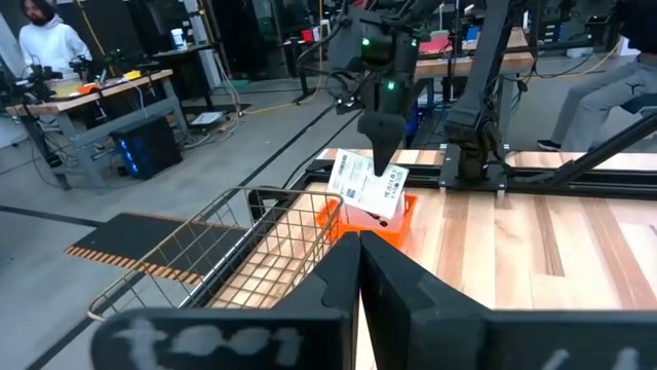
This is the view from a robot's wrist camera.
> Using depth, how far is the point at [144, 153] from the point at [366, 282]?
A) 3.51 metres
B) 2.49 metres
A)
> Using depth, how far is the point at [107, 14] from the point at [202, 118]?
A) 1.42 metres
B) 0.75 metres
A)
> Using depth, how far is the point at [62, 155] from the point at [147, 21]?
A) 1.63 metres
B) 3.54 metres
A)
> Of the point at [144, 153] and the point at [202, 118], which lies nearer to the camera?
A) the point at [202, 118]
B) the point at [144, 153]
B)
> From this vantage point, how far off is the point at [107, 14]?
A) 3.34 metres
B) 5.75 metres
A)
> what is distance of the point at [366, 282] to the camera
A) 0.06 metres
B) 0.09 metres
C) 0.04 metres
B)
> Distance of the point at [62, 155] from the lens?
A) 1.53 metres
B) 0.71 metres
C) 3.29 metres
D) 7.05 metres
C)
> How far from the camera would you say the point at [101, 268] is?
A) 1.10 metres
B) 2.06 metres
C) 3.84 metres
B)
